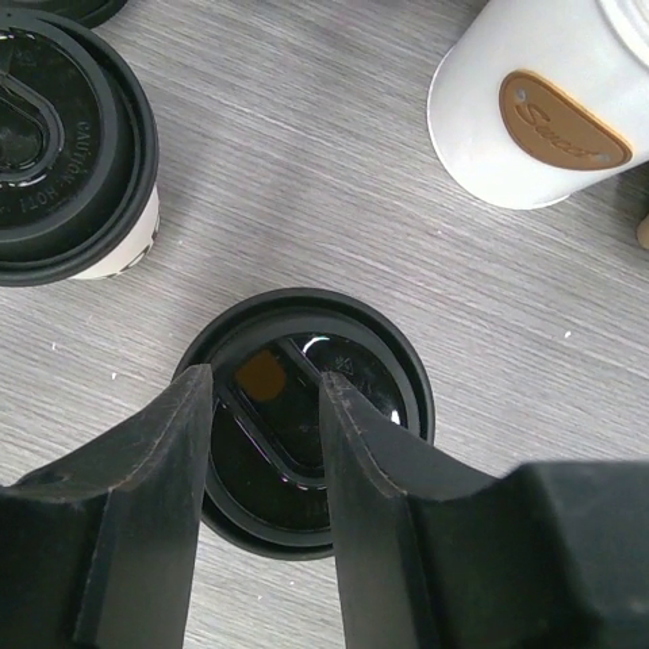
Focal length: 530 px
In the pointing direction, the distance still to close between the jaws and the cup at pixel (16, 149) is 2.4 in.
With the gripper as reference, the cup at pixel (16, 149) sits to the left.
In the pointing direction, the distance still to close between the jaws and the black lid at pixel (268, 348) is 0.6 in.
